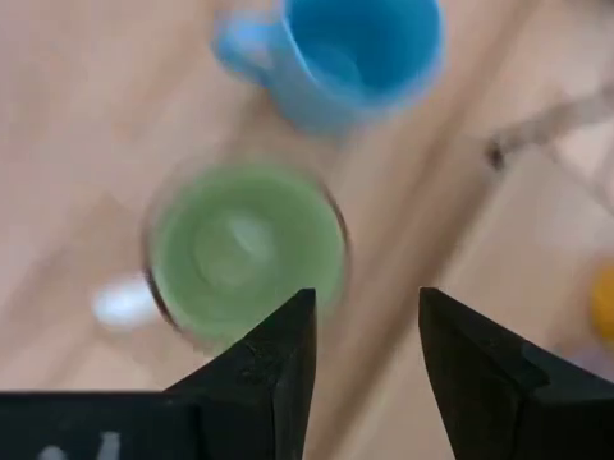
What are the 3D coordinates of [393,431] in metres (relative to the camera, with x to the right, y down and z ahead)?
(0.056, 0.130, 0.262)

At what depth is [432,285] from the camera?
0.918ft

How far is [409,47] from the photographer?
9.29 inches

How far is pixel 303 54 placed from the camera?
293mm

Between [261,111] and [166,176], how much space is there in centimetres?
7.8

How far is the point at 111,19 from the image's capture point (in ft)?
0.89

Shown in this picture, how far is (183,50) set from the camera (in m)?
0.28

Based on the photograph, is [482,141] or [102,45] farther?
[482,141]

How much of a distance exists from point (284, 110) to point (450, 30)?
16.2 centimetres

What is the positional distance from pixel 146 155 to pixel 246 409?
25.4cm

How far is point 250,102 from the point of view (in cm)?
29.1

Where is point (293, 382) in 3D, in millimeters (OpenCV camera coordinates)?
(-2, 27, 72)

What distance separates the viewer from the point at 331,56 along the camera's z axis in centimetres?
29.2

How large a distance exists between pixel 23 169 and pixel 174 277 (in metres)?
0.14

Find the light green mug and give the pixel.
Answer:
(244, 249)

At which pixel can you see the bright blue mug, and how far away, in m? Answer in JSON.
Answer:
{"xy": [343, 51], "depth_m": 0.286}

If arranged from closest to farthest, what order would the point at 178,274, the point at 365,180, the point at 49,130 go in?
1. the point at 178,274
2. the point at 49,130
3. the point at 365,180

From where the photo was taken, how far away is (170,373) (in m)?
0.27
